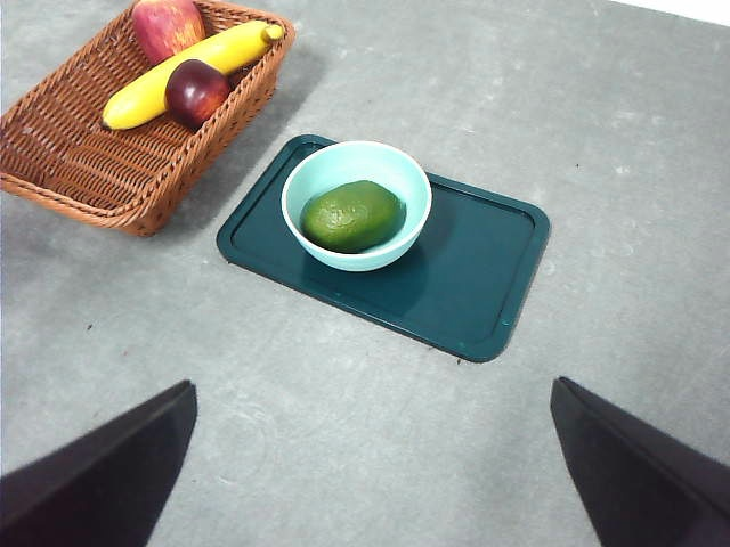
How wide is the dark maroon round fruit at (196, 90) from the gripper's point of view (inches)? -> 2 inches
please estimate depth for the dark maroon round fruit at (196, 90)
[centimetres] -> 48 centimetres
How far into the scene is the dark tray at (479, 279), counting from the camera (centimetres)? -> 44 centimetres
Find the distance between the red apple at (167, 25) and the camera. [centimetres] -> 53 centimetres
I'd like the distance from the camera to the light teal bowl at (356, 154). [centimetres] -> 45 centimetres
